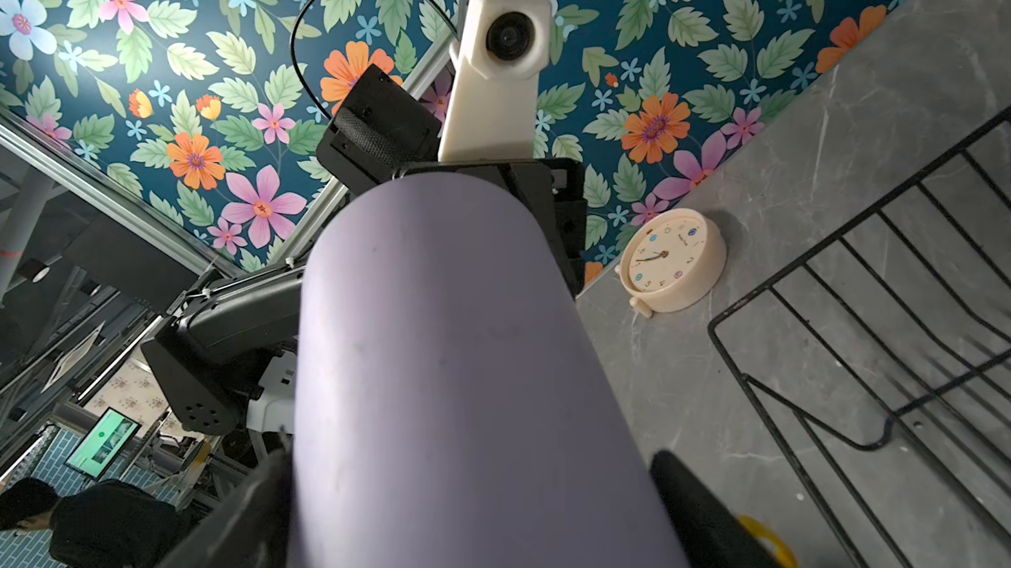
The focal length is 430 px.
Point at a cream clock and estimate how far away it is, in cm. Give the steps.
Pixel: (670, 266)
Opposite edges: (654, 218), (690, 305)
Size in pixels = sqrt((690 - 654)**2 + (305 - 218)**2) = 94 px
Real size ~ 12.5 cm
Distance from the camera = focal length * real size / size in pixels = 430 * 12.5 / 94 = 57.2 cm
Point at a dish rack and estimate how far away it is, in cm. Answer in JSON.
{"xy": [928, 373], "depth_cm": 30.6}
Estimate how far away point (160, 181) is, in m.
0.707
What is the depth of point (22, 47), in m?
0.628
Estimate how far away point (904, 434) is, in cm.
29.8
